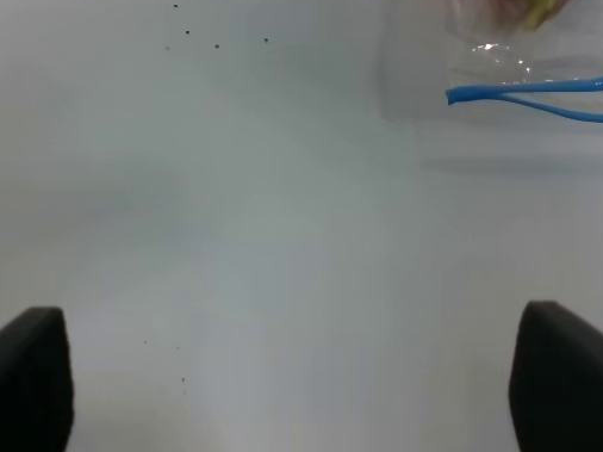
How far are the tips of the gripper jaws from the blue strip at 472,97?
Around 41.4 centimeters, I'd say.
